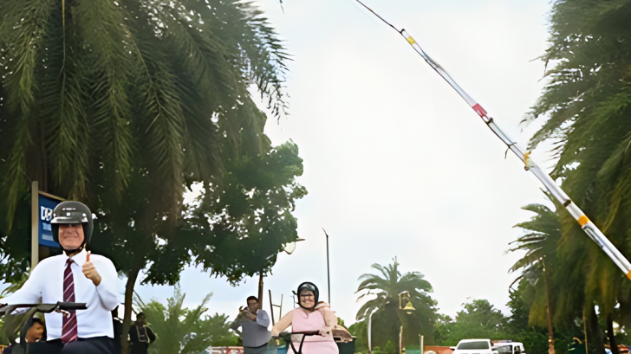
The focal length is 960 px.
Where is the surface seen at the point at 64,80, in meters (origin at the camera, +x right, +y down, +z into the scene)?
(-3.78, -1.47, 14.36)

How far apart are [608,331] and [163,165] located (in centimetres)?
3475

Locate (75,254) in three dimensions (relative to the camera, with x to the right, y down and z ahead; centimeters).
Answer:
(-165, 54, 654)

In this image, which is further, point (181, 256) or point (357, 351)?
point (357, 351)

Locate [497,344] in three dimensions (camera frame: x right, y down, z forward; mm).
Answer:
(10110, 9359, 54354)

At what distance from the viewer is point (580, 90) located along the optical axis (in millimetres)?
20547

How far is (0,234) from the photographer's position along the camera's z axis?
19421 millimetres

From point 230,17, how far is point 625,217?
28.8ft

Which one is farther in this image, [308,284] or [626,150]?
[626,150]

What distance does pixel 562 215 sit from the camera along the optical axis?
846 inches

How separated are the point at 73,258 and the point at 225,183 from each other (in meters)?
12.5

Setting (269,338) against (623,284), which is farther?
(623,284)

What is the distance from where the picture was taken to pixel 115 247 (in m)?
20.6

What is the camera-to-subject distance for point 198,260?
76.2 ft

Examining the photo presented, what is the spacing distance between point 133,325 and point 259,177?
197 inches

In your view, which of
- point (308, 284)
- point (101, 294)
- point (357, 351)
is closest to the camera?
point (101, 294)

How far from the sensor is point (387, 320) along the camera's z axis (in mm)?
72460

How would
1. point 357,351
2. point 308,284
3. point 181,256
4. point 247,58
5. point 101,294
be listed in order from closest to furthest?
point 101,294, point 308,284, point 247,58, point 181,256, point 357,351

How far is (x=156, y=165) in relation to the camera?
50.5 ft

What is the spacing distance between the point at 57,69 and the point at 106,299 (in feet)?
29.3

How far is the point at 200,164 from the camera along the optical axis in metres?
15.8

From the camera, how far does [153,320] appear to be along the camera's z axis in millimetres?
31609

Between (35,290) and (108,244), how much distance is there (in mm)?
14067
